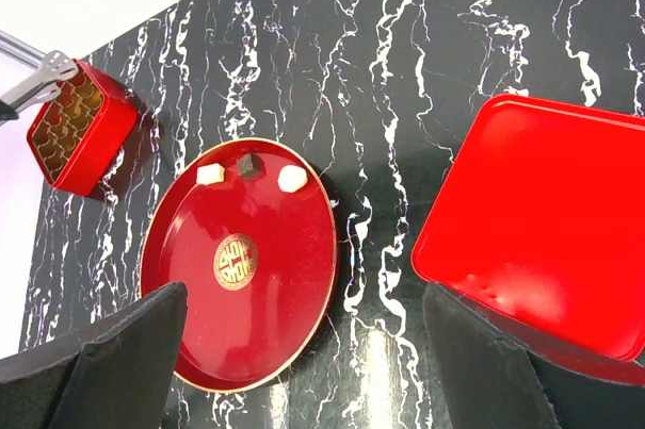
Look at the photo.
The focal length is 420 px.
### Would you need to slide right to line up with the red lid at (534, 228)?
yes

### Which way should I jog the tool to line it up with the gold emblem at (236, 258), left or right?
left

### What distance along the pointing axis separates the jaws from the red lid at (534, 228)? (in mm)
151 mm

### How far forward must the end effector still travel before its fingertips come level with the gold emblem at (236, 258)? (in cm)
23.2 cm

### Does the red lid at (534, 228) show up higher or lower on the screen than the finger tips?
higher

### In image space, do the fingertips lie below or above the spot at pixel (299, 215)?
below

